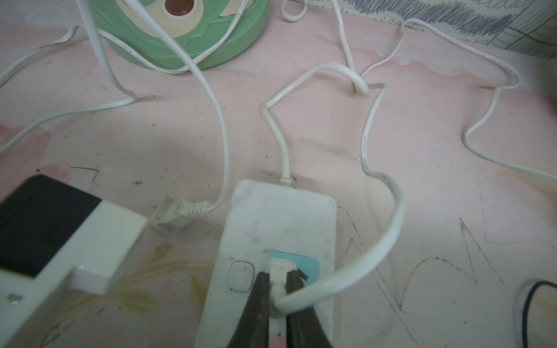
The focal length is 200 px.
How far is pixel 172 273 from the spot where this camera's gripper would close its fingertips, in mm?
99

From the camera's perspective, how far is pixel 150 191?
0.165 metres

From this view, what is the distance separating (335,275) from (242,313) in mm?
38

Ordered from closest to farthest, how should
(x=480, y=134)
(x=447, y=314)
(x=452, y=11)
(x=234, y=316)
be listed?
(x=234, y=316) < (x=447, y=314) < (x=480, y=134) < (x=452, y=11)

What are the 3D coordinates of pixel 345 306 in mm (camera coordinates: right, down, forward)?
(53, 95, 148)

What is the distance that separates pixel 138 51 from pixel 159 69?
30 mm

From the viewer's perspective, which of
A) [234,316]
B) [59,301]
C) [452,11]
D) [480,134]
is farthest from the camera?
[452,11]

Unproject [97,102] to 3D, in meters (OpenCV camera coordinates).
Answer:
(-0.181, -0.065, 0.198)

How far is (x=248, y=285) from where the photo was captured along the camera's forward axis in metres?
0.127

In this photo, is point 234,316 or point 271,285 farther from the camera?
point 234,316

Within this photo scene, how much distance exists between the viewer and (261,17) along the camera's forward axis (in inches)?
8.94

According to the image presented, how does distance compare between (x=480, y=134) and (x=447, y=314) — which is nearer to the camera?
(x=447, y=314)

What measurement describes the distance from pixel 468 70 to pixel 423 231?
23.6cm

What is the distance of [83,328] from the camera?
13.2 centimetres

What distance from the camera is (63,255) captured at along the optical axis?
7.5 cm

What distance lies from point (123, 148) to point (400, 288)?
0.263m

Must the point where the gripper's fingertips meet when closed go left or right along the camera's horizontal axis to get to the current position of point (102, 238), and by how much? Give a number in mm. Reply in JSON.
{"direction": "left", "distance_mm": 74}

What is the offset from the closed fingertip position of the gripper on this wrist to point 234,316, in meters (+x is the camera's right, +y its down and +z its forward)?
(-0.027, 0.034, 0.027)

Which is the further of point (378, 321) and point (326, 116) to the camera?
point (326, 116)

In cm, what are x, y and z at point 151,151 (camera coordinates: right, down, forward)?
(-11.4, -1.7, 17.9)

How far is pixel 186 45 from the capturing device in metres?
0.202

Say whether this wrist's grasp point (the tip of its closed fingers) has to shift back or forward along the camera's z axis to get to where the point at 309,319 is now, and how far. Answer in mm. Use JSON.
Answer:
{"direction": "back", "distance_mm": 30}

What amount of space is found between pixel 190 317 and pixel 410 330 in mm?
163

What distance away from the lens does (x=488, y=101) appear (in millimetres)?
243

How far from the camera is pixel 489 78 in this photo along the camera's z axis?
10.28 inches

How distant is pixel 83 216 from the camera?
0.084m

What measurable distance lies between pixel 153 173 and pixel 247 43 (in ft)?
0.548
